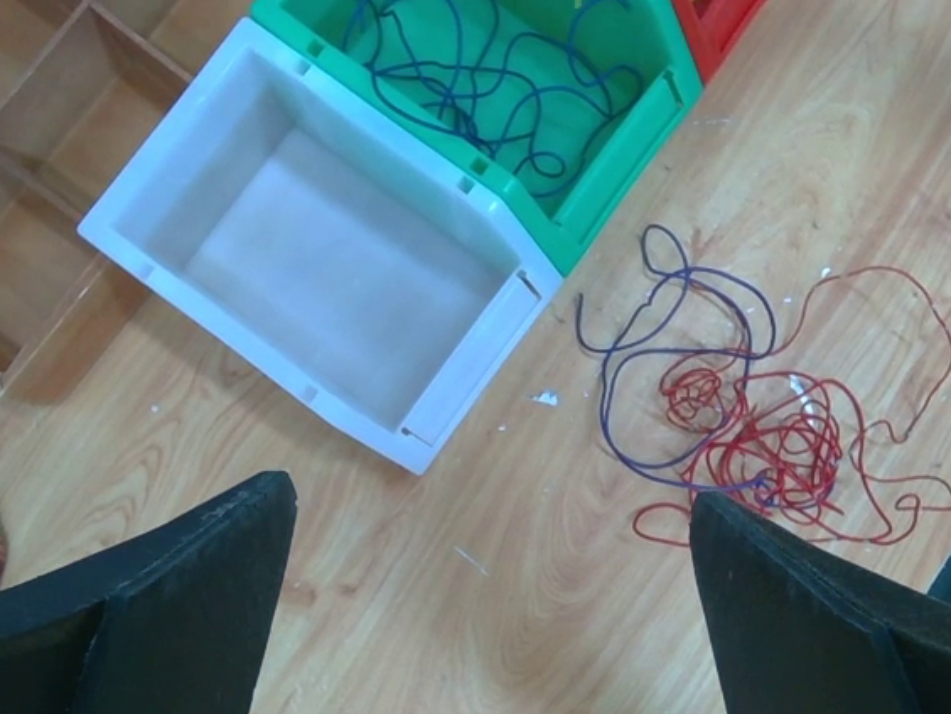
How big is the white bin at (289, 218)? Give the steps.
Actual span ≈ 18.3 cm
Opposite edges: (163, 122), (494, 371)
Apparent span = √((494 - 163)² + (371 - 122)²) = 414 px
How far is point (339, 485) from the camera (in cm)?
38.3
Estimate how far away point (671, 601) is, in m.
0.382
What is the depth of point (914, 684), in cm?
7.1
